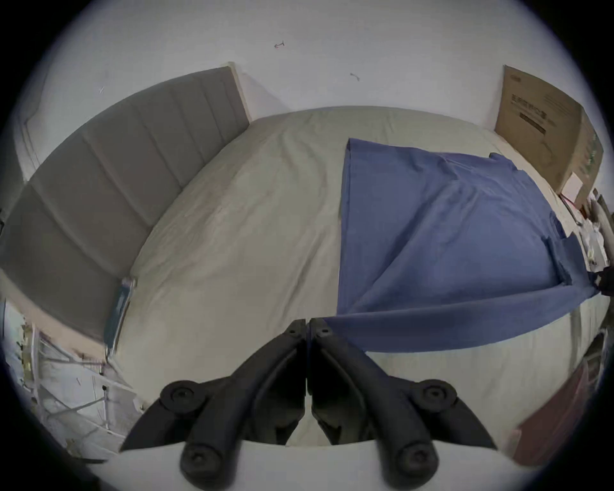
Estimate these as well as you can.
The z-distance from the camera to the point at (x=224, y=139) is 62.3cm.
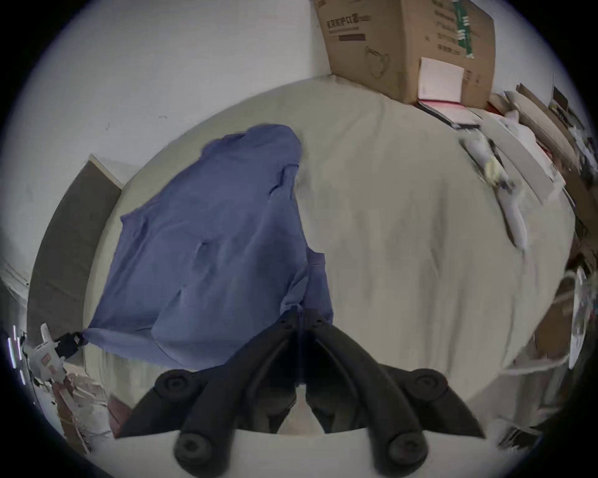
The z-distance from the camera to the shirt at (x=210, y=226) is 25.7cm.
